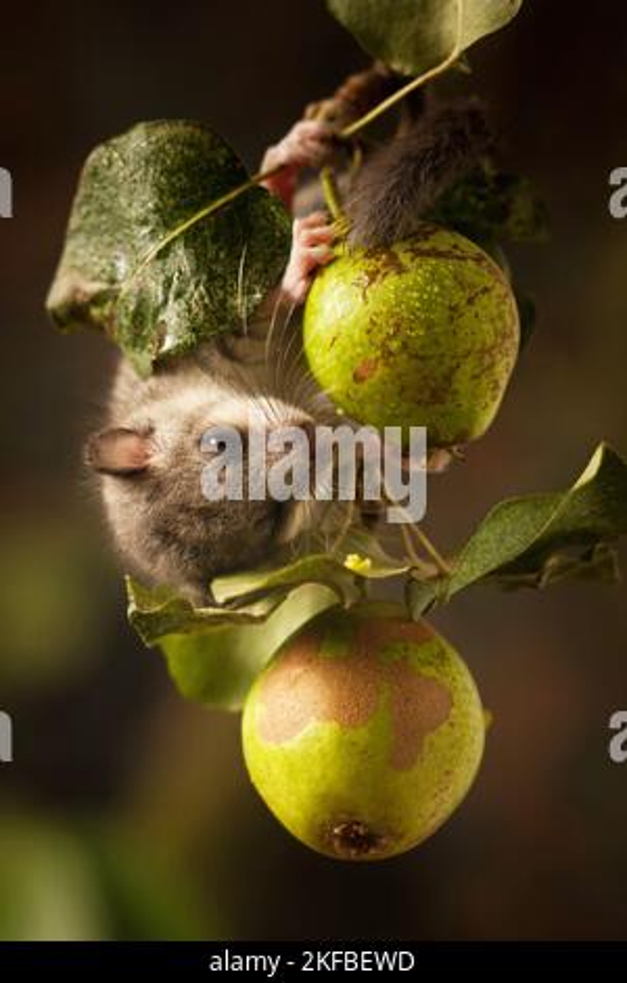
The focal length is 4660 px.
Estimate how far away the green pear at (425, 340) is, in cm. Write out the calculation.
Edges: (302, 338), (520, 338)
True size ≈ 4.8 cm
Apparent size = 520 − 302 = 218 px
Depth = focal length × true size ÷ apparent size = 4660 × 4.8 ÷ 218 = 102.6 cm
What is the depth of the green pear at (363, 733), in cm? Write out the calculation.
Edges: (363, 605), (363, 860)
True size ≈ 5.8 cm
Apparent size = 860 − 605 = 255 px
Depth = focal length × true size ÷ apparent size = 4660 × 5.8 ÷ 255 = 106.0 cm
